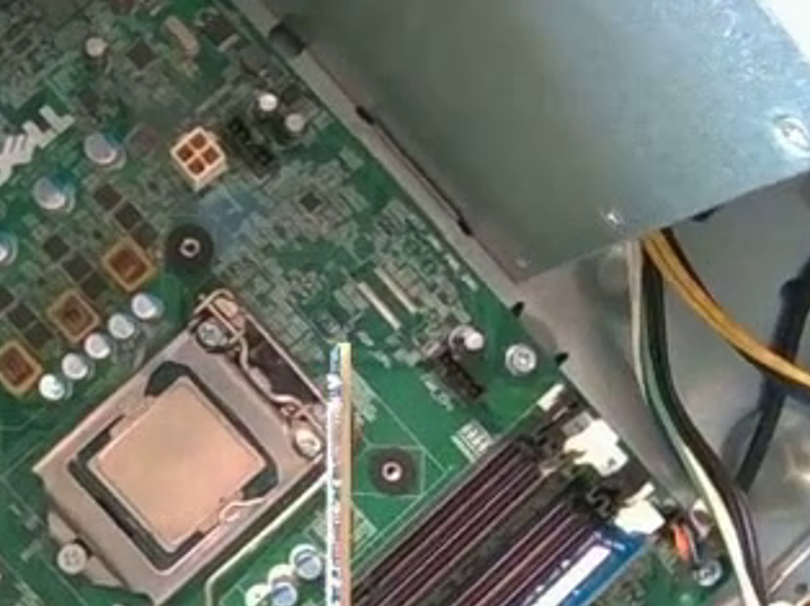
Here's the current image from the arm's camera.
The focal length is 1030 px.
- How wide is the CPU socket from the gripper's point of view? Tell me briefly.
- 4.8 centimeters wide.
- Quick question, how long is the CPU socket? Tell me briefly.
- around 6.7 centimeters
